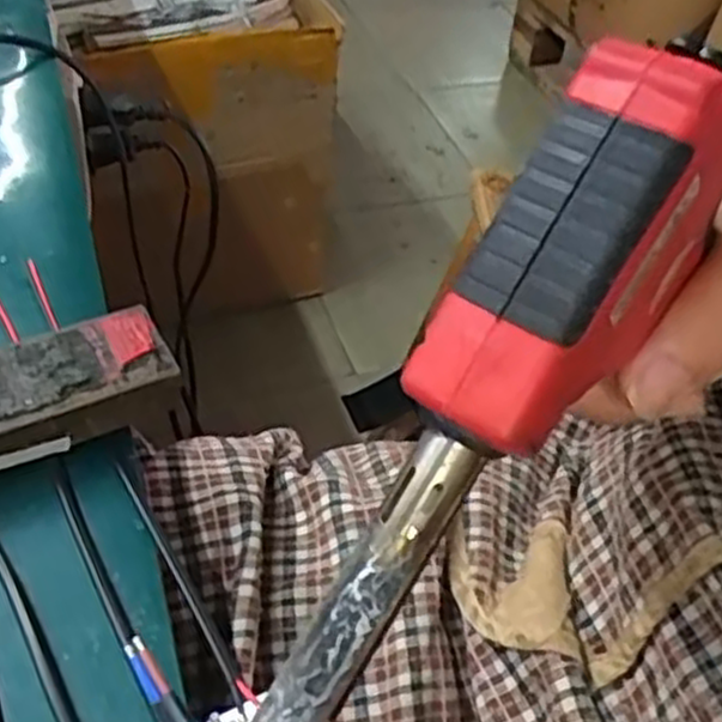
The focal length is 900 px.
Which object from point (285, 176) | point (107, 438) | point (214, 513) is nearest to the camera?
point (107, 438)

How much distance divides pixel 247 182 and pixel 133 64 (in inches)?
9.17

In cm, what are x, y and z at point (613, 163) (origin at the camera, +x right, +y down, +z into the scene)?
(4.6, -3.6, 17.0)

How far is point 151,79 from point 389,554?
100.3 cm

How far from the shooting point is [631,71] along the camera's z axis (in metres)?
0.172

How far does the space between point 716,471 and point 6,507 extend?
0.714ft

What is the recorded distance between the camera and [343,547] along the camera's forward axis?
321 millimetres

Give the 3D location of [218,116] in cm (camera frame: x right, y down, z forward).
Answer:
(-18.0, -30.7, 113.3)

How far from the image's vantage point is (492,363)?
17.0 cm

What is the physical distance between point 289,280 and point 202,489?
1.120 m

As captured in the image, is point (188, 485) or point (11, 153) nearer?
point (188, 485)

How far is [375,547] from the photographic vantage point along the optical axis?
0.180m

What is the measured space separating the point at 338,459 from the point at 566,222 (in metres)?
0.223

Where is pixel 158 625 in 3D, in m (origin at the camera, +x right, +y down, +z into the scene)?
(-0.054, 0.070, 0.236)

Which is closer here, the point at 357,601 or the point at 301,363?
the point at 357,601

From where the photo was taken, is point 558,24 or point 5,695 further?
point 558,24

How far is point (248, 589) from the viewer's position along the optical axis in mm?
295

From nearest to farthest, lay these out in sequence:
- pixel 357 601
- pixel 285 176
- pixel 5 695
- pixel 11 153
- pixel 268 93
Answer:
pixel 357 601 < pixel 5 695 < pixel 11 153 < pixel 268 93 < pixel 285 176

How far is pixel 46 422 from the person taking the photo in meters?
0.258

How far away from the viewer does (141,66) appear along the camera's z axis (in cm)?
108.1

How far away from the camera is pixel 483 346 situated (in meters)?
0.171

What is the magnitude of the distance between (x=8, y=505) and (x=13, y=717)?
2.63 inches

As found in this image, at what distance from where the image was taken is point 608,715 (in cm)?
28.4
